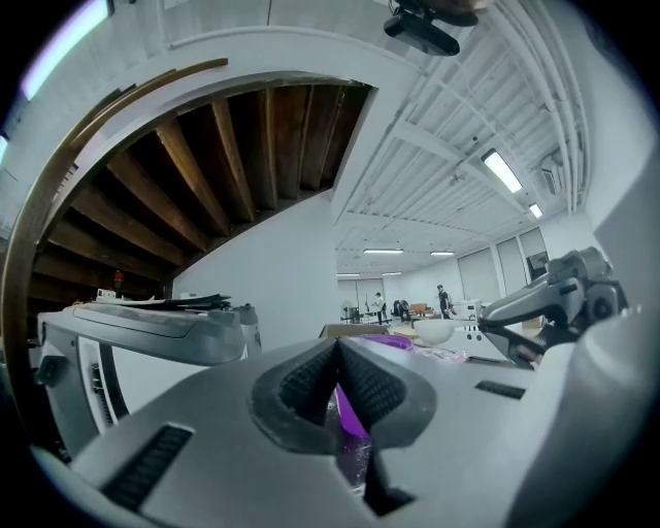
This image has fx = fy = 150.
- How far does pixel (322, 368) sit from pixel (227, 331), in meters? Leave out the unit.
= 0.396
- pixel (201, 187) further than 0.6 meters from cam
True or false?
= True
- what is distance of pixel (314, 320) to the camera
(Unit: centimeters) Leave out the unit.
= 156.8
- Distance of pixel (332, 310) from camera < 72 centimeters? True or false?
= False
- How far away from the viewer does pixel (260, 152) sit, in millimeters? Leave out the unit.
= 867
